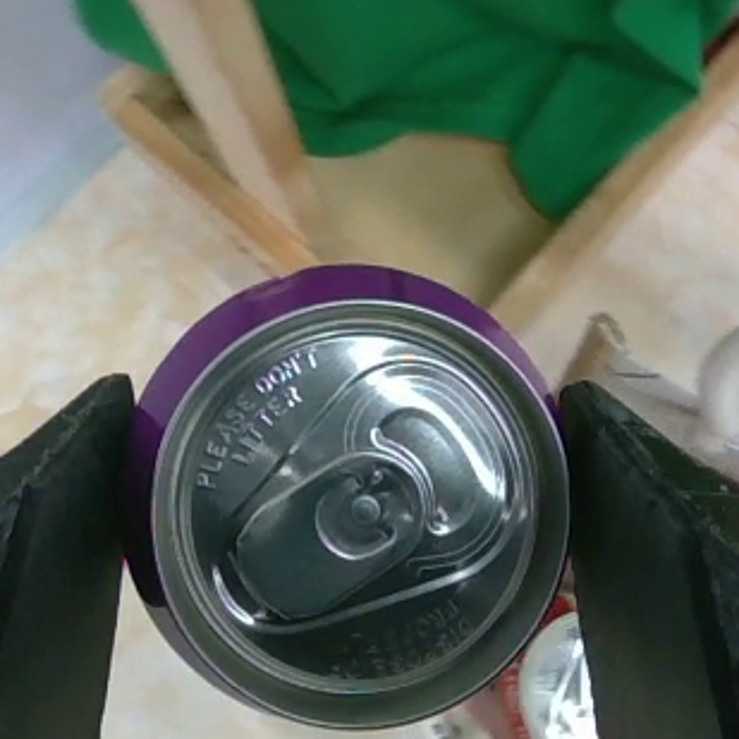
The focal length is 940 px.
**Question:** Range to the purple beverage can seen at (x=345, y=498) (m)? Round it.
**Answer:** 0.12 meters

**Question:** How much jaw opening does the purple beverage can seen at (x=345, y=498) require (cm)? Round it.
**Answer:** 6 centimeters

